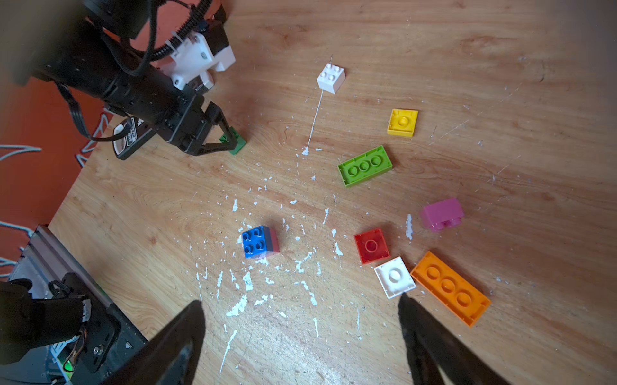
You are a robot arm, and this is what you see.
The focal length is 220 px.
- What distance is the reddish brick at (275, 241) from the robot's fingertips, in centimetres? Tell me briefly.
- From the fingertips, the distance to the reddish brick at (275, 241) comes to 20.8 cm.
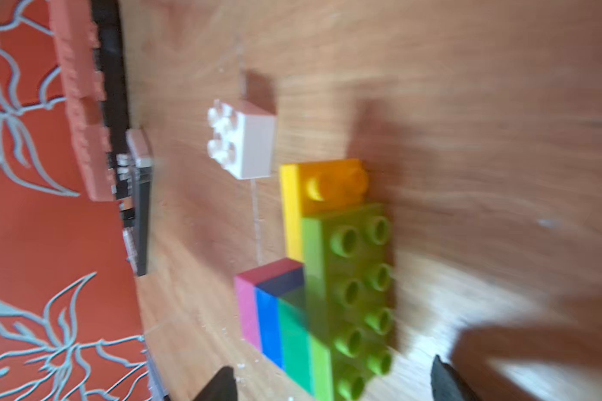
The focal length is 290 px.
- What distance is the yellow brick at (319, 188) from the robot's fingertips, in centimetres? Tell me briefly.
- From the fingertips, the distance to the yellow brick at (319, 188) comes to 6.0 cm.
